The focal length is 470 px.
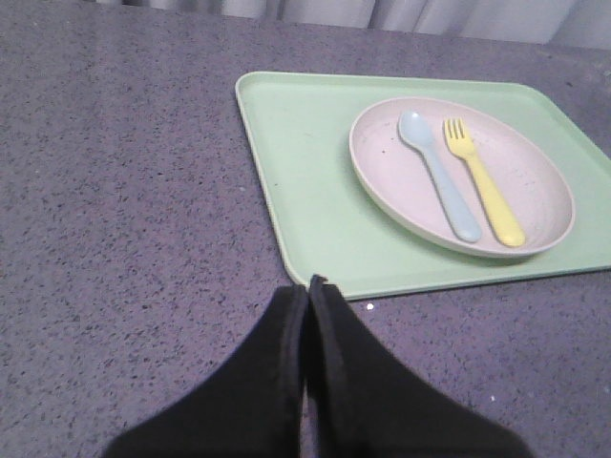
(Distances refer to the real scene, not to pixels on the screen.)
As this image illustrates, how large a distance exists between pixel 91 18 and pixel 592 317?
538mm

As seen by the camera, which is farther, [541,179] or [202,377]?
[541,179]

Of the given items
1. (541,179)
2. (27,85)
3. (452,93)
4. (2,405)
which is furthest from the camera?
(452,93)

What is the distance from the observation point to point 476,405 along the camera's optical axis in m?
0.29

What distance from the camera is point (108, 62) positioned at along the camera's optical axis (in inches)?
17.54

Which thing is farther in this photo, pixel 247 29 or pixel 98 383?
pixel 247 29

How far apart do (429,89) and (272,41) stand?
188 mm

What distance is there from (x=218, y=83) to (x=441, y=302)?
292 millimetres

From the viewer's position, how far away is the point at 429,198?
1.306ft

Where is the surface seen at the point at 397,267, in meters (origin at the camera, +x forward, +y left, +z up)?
(0.344, -0.067, -0.044)

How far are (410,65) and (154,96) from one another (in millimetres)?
313

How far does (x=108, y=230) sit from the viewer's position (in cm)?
31.7

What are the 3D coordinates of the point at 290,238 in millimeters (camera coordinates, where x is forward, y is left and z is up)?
(343, 11, -22)

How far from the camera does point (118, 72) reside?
43.7cm

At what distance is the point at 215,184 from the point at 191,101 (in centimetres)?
10.8

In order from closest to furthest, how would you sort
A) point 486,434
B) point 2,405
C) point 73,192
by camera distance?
1. point 486,434
2. point 2,405
3. point 73,192

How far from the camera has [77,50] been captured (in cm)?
44.8

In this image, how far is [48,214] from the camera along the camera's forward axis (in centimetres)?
31.5

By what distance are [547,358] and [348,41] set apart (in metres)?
0.42

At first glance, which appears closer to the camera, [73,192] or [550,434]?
[550,434]

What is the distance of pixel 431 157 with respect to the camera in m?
0.43

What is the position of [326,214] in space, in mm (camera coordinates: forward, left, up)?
(367, -16, -5)

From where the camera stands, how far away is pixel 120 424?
23.9 centimetres
